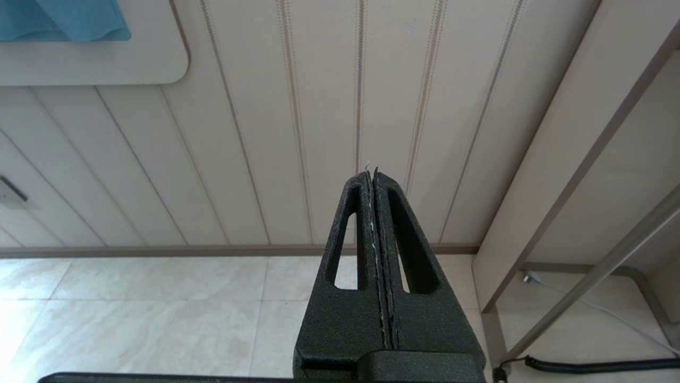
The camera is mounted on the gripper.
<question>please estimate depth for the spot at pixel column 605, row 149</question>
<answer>0.544 metres</answer>
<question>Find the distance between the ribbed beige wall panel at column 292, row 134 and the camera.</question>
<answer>0.738 metres</answer>
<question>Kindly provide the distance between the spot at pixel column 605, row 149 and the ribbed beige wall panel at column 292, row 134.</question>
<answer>0.546 metres</answer>
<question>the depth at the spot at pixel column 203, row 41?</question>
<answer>0.592 metres</answer>
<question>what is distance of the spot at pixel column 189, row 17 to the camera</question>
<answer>0.563 metres</answer>
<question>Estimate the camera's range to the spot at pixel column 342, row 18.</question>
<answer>0.567 metres</answer>
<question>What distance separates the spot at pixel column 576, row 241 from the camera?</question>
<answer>0.929 metres</answer>
